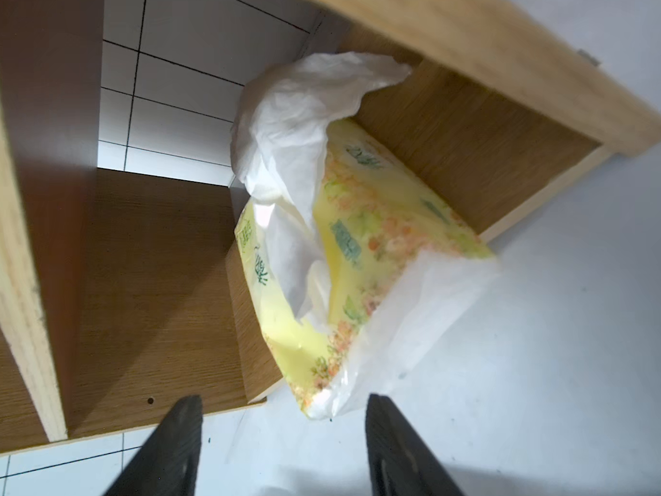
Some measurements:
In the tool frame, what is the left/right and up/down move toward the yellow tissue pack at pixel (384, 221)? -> 3.3 centimetres to the right and 4.0 centimetres up
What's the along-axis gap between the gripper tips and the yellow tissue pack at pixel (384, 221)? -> About 3.9 centimetres
